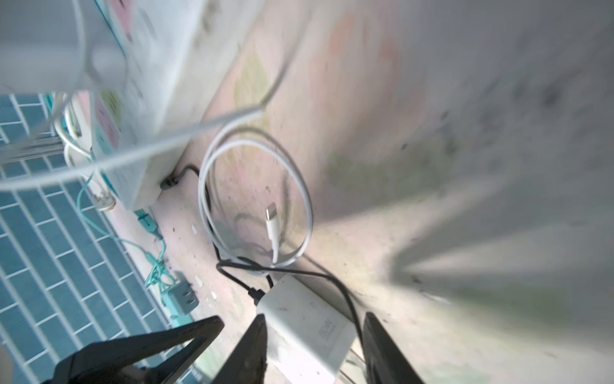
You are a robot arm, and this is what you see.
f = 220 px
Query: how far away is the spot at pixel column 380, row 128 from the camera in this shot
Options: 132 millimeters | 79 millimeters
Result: 79 millimeters
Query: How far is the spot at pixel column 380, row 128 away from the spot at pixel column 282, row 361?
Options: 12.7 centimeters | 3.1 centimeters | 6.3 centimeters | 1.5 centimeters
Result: 12.7 centimeters
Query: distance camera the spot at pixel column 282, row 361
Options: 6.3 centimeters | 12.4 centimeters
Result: 12.4 centimeters
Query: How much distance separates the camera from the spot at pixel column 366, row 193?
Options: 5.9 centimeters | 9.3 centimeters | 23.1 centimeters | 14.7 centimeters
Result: 9.3 centimeters
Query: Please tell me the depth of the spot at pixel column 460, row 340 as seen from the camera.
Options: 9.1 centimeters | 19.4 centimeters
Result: 9.1 centimeters
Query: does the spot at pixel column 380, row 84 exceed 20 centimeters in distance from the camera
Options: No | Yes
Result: No
